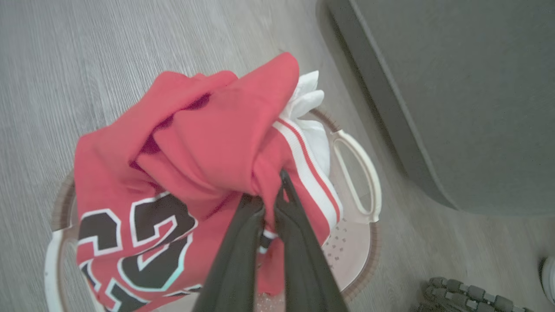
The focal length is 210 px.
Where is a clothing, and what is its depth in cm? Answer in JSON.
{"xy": [199, 146], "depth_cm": 9.6}
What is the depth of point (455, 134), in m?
0.292
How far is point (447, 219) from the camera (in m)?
0.492
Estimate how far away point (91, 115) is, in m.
0.323
